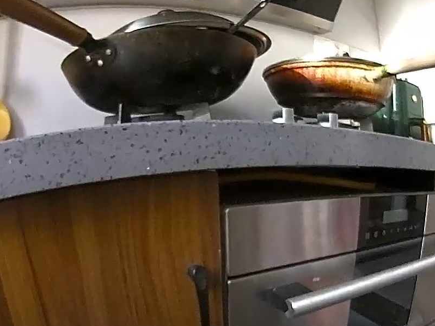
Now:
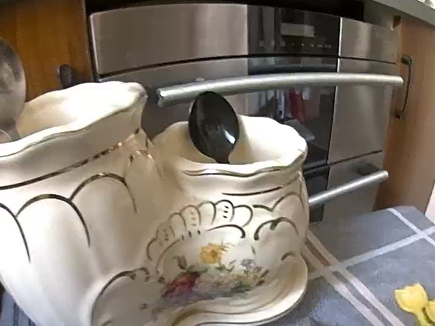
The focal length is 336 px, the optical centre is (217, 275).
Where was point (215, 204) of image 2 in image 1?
out of view
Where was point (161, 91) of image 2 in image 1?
[291, 302]
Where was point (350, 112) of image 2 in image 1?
[426, 285]
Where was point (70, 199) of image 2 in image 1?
out of view
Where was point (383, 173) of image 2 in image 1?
out of view
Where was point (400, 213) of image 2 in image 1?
out of view
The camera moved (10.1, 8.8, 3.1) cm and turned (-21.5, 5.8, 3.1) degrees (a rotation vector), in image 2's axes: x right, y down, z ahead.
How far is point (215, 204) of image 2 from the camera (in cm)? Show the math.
Same point in image 1: out of view, so can't triangulate
Depth ~ 14.9 cm
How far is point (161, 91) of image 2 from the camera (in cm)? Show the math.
Same point in image 1: (291, 302)
Lens distortion: too large to triangulate
Depth ~ 31.2 cm
